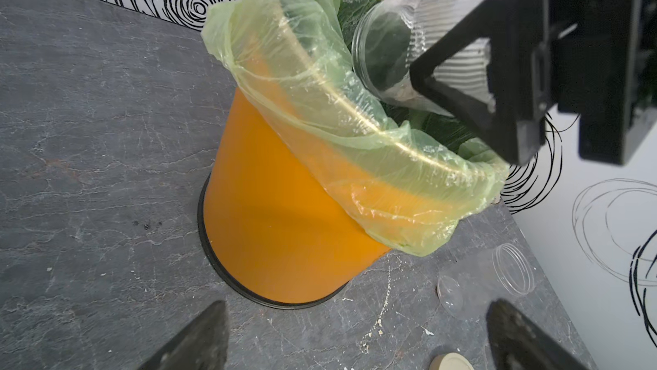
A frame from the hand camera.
In the pointing direction, the distance still to close between the jaws and the orange bucket seen at (285, 244) is 113 mm.
Compared with the jaws, the orange bucket seen at (285, 244) is off to the left.
